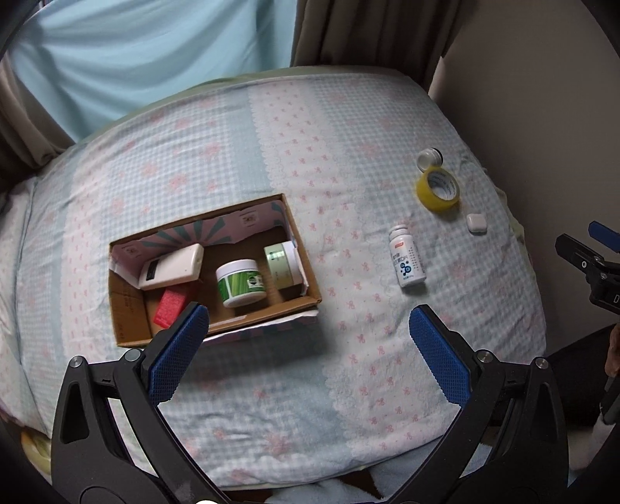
| lens-to-cardboard box at pixel (312,289) distance | 31.0 cm |
| pale green jar position in the image | (282,264) |
| pixel (295,420) → the small jar at pixel (429,157) length | 59.9 cm |
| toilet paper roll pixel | can't see any toilet paper roll |
| small white case (x, y) | (475,224) |
| pixel (272,396) depth value | 32.2 cm |
